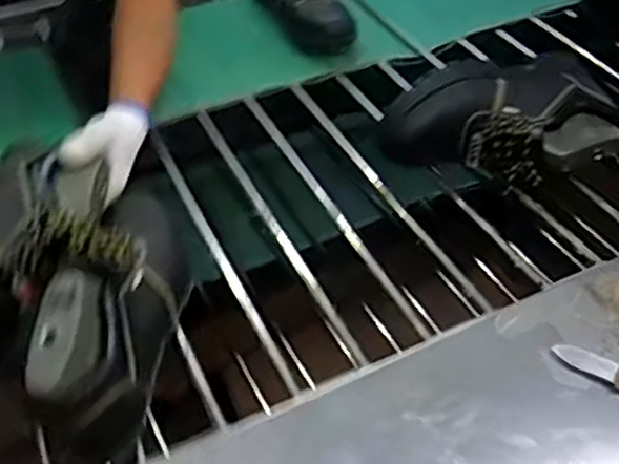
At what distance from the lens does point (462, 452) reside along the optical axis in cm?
58.6

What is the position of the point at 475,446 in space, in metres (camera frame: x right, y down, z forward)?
(0.129, 0.167, 0.589)

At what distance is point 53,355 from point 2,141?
0.467 m

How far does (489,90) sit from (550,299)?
0.862 ft

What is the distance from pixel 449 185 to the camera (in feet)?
2.861

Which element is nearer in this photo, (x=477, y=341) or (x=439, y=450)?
(x=439, y=450)

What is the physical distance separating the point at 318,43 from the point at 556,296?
0.562 m

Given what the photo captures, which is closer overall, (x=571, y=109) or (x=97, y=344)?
(x=97, y=344)

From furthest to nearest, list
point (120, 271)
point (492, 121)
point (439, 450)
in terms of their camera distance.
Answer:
point (492, 121), point (120, 271), point (439, 450)

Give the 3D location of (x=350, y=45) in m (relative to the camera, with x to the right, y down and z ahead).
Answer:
(0.060, -0.273, 1.068)

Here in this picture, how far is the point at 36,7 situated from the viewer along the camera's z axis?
1.145 metres

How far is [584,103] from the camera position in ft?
2.817

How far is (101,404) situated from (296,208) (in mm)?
700

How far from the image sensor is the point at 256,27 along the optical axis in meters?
1.105

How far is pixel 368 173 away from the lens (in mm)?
894

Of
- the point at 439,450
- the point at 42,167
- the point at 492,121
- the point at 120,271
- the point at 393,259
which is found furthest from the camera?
the point at 393,259

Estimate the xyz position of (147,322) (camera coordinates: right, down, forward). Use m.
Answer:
(-0.153, 0.085, 0.708)

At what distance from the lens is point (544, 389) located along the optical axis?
0.632m

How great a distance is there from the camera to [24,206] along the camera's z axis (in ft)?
2.337

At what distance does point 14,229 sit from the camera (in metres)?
0.682

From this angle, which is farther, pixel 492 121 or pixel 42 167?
pixel 492 121

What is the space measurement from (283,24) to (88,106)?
1.029ft

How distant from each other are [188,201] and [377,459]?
1.348ft
